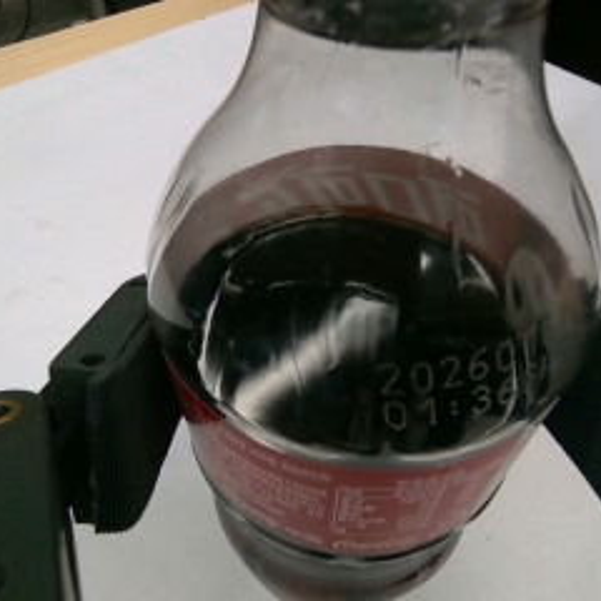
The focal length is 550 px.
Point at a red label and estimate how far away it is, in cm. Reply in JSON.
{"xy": [344, 509], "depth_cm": 7.5}
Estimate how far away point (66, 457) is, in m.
0.073
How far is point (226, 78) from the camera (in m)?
0.407
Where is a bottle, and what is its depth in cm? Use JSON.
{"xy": [376, 254], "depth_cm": 6.6}
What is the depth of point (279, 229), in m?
0.069
